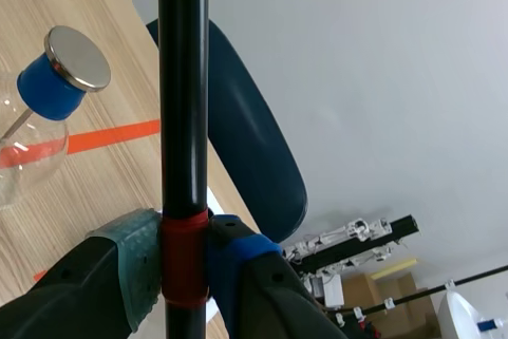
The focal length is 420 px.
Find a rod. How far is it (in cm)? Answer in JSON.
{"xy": [183, 93], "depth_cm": 10.6}
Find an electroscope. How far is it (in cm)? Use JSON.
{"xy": [6, 125], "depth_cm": 27.6}
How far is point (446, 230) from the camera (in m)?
2.03
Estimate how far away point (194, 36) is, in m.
0.10
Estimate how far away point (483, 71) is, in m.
1.32
